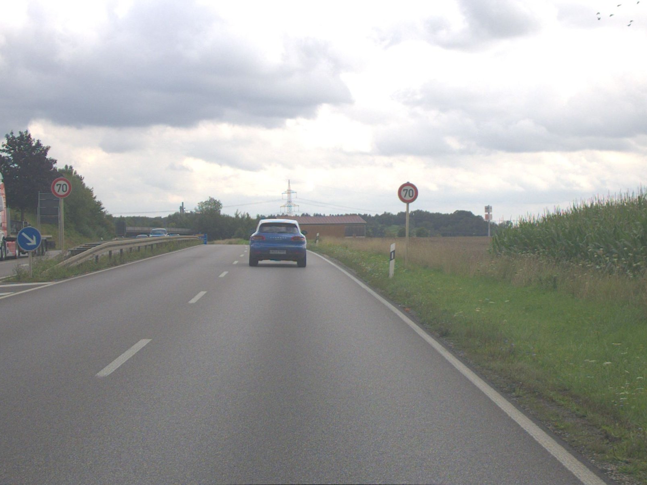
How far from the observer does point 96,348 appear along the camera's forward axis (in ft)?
53.6

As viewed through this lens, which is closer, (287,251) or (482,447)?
(482,447)

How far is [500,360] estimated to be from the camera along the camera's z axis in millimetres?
15663

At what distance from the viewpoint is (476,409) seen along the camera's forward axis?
1138 centimetres

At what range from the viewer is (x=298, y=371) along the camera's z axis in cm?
1403

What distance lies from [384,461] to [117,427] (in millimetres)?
2354

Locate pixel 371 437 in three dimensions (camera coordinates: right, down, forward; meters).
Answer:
(0.34, 1.38, 9.89)

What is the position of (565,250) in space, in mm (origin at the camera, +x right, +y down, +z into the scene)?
(5960, 201, 34099)

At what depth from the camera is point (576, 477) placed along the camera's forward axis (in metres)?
8.41

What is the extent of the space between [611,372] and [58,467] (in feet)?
21.5

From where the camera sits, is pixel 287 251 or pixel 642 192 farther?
pixel 287 251

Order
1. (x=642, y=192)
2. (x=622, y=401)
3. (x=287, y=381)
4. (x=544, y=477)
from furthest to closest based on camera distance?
(x=642, y=192) → (x=287, y=381) → (x=622, y=401) → (x=544, y=477)

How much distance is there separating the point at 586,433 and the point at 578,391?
8.04 feet

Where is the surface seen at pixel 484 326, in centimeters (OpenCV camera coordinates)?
(218, 113, 1883)

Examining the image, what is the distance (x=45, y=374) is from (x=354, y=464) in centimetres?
572

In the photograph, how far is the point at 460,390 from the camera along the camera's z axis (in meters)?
12.8

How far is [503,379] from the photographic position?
13.9 metres

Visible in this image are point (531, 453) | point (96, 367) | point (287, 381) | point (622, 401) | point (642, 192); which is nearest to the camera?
point (531, 453)

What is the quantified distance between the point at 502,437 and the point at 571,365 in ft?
15.0

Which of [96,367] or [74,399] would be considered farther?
[96,367]

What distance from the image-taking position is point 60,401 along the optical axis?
11569 millimetres

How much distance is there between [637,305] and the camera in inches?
890

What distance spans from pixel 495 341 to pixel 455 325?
187 centimetres
